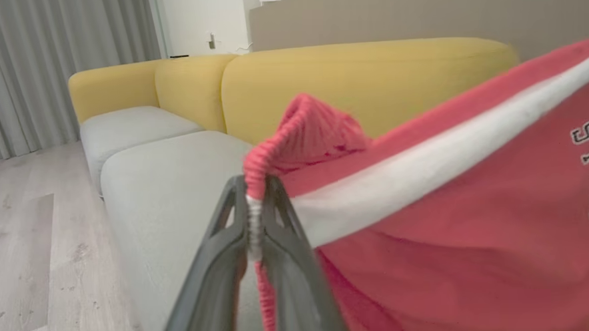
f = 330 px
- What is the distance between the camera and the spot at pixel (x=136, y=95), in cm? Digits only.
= 235.3
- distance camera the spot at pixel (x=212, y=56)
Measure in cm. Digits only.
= 167.4
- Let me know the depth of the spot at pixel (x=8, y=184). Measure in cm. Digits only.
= 197.2
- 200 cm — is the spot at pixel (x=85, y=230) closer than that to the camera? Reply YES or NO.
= YES
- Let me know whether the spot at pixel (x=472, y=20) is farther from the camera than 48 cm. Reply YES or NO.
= YES
